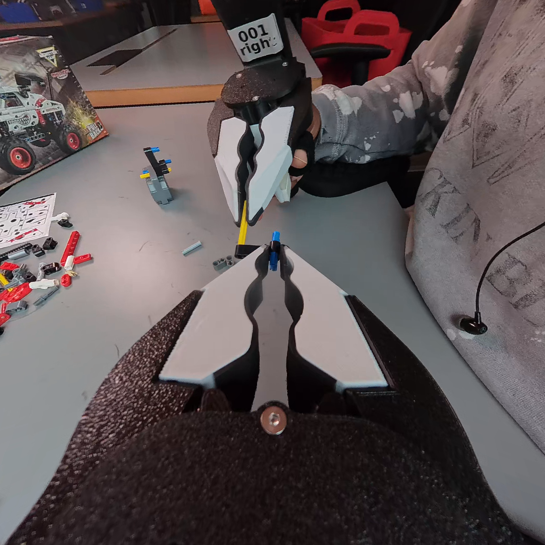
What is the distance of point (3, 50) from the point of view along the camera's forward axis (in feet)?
1.036

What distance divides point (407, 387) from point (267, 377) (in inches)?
5.23

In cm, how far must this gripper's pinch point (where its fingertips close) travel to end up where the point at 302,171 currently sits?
9.8

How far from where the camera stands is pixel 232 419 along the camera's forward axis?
0.169 feet

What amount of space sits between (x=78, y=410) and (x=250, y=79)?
302 mm

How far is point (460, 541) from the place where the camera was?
0.121ft

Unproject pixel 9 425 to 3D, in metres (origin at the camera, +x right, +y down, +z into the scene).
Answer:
(-0.190, 0.111, 0.165)

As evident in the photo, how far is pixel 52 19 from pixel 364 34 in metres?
2.891

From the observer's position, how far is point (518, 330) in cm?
14.9

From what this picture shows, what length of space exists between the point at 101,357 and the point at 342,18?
4.977 feet

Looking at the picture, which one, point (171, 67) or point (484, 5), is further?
point (171, 67)

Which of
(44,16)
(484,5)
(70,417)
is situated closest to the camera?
(70,417)

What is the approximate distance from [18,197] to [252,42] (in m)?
0.404

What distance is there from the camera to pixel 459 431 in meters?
0.054

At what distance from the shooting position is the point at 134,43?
946 millimetres

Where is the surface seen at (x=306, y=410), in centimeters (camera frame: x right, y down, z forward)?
(2.4, 9.8, 16.3)

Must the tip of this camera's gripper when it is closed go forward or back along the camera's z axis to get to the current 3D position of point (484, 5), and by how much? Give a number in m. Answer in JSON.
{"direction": "forward", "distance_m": 0.067}

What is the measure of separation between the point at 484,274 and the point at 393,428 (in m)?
0.172

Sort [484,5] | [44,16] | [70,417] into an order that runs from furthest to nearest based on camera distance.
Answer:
1. [44,16]
2. [484,5]
3. [70,417]

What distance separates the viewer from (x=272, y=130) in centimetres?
17.8

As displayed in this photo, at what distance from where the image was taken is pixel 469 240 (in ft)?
0.589

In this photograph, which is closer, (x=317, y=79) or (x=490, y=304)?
(x=490, y=304)

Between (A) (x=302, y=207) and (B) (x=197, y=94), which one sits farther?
(B) (x=197, y=94)

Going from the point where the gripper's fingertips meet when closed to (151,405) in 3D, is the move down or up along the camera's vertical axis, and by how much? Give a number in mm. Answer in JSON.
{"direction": "down", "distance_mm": 48}

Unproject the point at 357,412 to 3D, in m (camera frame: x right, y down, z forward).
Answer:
(0.021, 0.035, 0.057)

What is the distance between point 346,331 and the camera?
7.9 cm

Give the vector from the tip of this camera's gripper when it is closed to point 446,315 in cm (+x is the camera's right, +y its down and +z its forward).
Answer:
(14.2, 5.0, 3.5)
